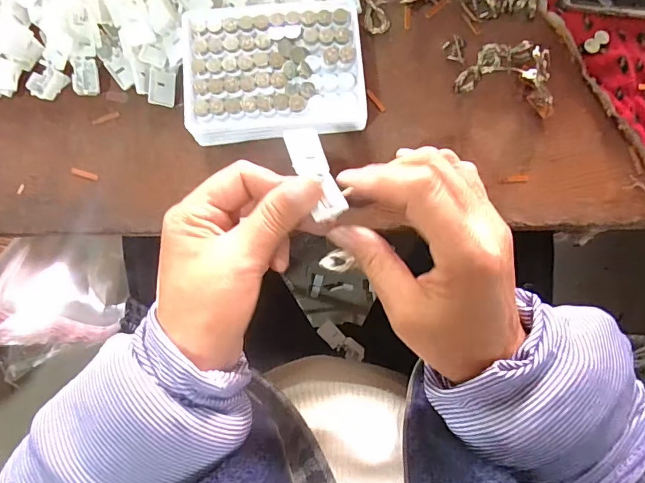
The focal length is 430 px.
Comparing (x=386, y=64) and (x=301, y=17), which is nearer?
(x=301, y=17)

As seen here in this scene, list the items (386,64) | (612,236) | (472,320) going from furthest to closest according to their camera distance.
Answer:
(612,236) → (386,64) → (472,320)

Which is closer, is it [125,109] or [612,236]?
[125,109]

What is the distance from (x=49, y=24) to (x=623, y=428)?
474mm

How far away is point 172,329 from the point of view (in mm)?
215

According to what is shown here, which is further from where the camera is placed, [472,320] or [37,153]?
[37,153]

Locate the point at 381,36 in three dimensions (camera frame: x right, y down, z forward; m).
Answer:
(0.048, -0.170, 0.355)

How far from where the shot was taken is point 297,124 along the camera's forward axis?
313 mm

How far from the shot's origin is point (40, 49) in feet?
1.09

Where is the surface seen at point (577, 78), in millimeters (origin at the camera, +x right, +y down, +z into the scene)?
(202, -129, 348)

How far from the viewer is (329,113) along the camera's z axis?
0.32m

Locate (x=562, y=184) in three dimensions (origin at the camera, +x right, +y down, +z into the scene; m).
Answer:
(0.185, -0.044, 0.338)

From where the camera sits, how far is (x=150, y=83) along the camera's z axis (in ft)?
1.09

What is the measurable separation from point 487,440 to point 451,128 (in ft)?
0.74

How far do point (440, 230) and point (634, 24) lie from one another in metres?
0.29

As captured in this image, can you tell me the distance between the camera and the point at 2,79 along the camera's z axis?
0.33m

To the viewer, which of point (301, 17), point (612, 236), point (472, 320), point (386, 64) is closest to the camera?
point (472, 320)

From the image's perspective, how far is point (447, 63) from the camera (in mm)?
348

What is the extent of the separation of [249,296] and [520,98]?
0.885 ft

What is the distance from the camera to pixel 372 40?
355 millimetres

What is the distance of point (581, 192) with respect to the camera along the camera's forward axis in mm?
337

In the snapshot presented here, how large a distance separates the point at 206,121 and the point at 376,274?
17.3 cm

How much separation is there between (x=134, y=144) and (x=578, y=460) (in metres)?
0.36
